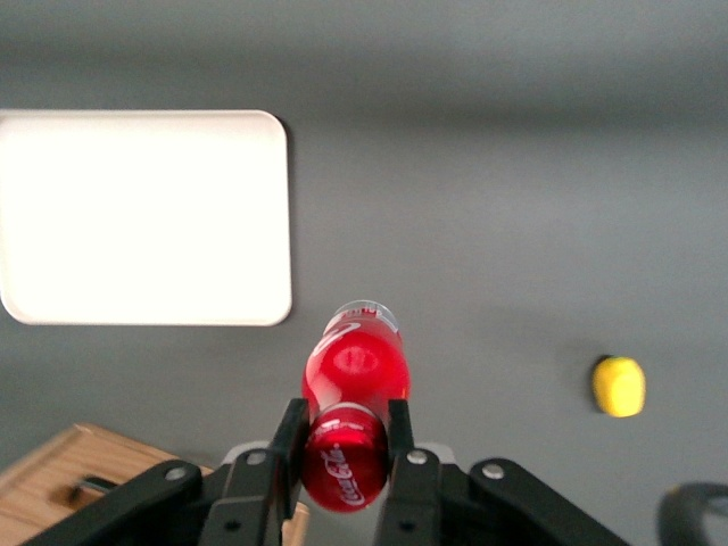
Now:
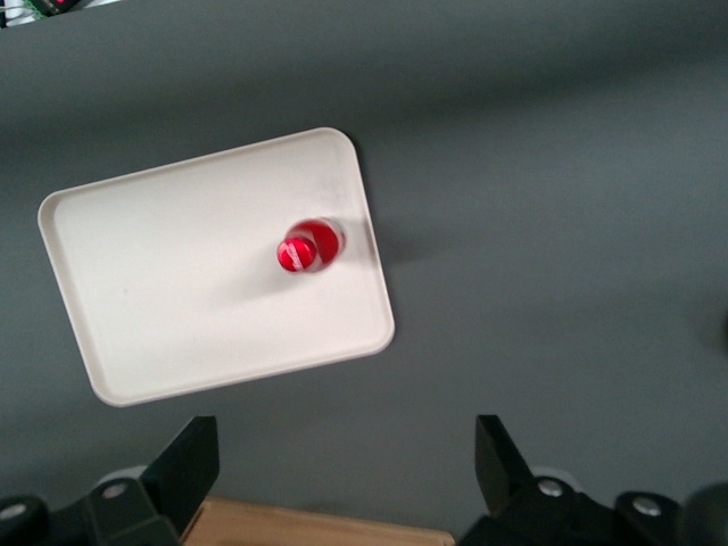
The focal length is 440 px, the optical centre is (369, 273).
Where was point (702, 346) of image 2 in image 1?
[565, 385]
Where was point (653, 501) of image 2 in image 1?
on the gripper
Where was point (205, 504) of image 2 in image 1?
[82, 429]
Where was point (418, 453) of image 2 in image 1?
hidden
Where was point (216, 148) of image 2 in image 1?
[162, 106]
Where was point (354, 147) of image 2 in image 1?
[285, 135]
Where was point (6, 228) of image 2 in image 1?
out of view
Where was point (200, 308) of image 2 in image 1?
[118, 250]
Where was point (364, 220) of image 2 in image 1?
[284, 202]
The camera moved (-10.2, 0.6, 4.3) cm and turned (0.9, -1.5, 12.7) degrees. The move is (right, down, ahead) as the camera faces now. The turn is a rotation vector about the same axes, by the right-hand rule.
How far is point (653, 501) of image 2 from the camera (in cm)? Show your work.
In image 1: it moves with the camera, so can't triangulate
Depth ≈ 8.8 cm
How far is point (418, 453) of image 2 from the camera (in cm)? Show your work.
In image 1: hidden, so can't triangulate
Depth ≈ 55.0 cm
